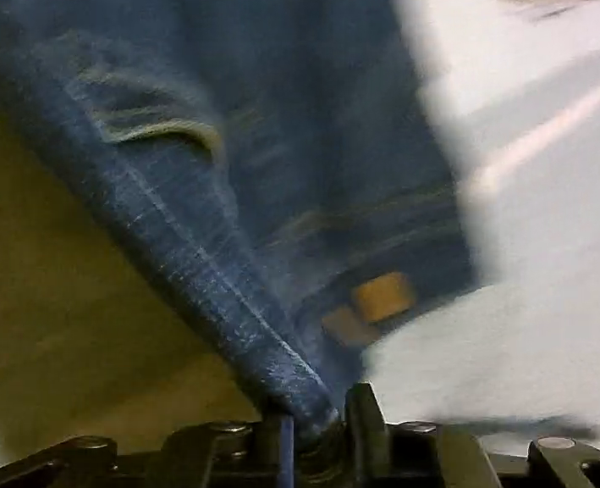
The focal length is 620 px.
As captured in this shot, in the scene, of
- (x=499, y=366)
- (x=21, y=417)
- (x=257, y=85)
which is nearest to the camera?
(x=21, y=417)

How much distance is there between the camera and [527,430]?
1.666 feet

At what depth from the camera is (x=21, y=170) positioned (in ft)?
0.808

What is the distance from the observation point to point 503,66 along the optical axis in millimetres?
615

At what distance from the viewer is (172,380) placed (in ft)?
0.905

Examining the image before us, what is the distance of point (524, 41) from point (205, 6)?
1.525 ft

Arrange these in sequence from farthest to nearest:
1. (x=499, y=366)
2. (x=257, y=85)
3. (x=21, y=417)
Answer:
(x=499, y=366) → (x=257, y=85) → (x=21, y=417)

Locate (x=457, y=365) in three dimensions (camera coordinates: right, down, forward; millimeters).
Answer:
(117, 91, 456)

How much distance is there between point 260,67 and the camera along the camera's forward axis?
13.99 inches

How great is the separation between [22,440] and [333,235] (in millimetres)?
213

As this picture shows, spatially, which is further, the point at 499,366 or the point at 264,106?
the point at 499,366

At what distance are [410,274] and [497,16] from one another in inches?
14.99

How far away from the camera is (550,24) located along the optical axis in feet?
2.396

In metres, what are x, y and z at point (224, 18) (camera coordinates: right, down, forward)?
(-0.043, -0.128, 0.341)

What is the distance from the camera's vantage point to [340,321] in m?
0.365

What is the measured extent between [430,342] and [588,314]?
0.294 m

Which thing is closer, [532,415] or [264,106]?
[264,106]

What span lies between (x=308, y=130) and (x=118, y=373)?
18.4 centimetres

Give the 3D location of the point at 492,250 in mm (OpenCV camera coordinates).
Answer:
(166, 5, 527)

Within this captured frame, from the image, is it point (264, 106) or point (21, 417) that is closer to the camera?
point (21, 417)

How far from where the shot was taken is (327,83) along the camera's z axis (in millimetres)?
388

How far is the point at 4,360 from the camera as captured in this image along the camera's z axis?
231mm

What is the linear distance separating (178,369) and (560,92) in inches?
24.04
